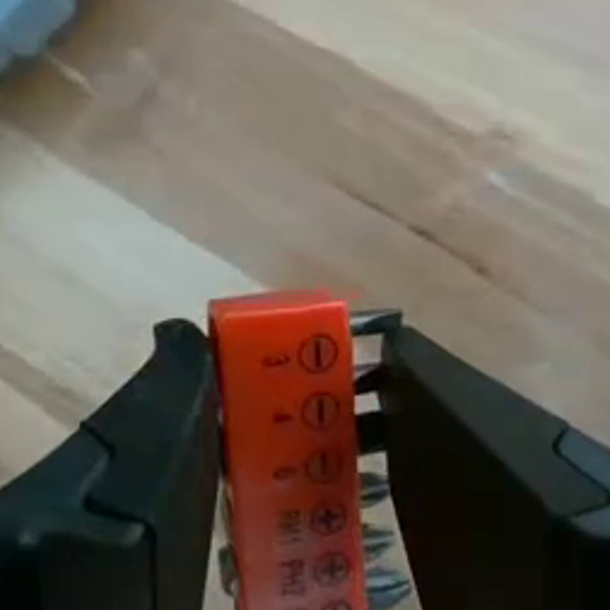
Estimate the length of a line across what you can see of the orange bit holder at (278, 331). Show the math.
True span: about 1.6 cm
Opposite edges: (229, 482), (357, 470)
Span in pixels = sqrt((357 - 229)^2 + (482 - 470)^2) = 129 px
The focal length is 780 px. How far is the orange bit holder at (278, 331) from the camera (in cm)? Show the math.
Distance from the camera = focal length * true span / span in pixels = 780 * 1.6 / 129 = 9.7 cm
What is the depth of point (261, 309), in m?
0.098
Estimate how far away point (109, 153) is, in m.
0.156
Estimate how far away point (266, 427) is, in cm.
9.6
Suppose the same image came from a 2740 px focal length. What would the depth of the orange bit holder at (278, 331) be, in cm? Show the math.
Distance from the camera = focal length * true span / span in pixels = 2740 * 1.6 / 129 = 34.0 cm
